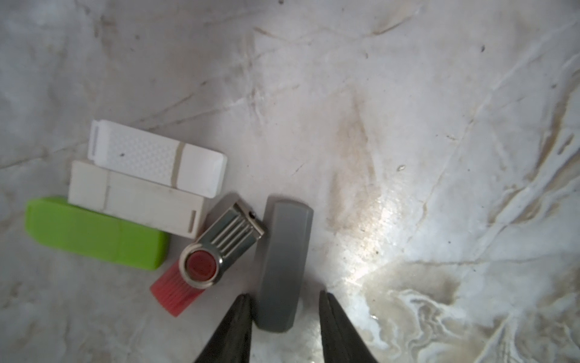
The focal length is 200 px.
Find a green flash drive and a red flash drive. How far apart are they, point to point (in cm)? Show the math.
Green flash drive: pixel (94, 233), depth ≈ 7.8 cm
Red flash drive: pixel (176, 292), depth ≈ 8.2 cm
Offset in the image plane ≈ 3.8 cm
Depth offset = 8.2 - 7.8 = 0.4 cm
Total distance = √(offset in the image plane² + depth offset²) = √(3.8² + 0.4²) = 3.8 cm
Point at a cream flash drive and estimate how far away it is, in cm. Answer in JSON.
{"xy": [135, 198], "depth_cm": 7.7}
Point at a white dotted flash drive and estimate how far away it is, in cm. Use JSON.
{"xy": [150, 153], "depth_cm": 7.6}
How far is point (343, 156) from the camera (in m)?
0.086
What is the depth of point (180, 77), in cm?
8.0
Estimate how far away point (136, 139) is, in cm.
7.5
